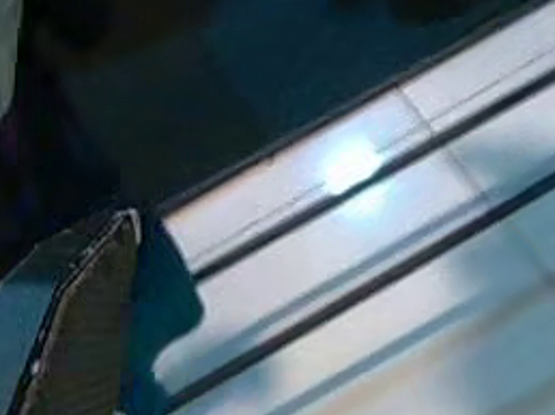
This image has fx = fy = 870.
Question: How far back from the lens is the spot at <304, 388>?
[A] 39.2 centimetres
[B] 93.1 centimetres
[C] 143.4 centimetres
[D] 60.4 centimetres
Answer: [B] 93.1 centimetres

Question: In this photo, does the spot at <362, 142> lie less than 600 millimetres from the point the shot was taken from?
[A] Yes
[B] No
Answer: [B] No

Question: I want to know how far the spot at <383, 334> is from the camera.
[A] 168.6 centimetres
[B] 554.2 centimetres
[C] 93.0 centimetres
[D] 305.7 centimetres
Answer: [C] 93.0 centimetres

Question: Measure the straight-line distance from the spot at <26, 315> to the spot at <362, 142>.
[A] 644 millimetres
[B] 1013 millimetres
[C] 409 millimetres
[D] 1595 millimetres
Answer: [B] 1013 millimetres

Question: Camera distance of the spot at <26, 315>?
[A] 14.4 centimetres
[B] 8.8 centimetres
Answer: [B] 8.8 centimetres

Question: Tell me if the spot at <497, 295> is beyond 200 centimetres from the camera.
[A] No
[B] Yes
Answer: [A] No

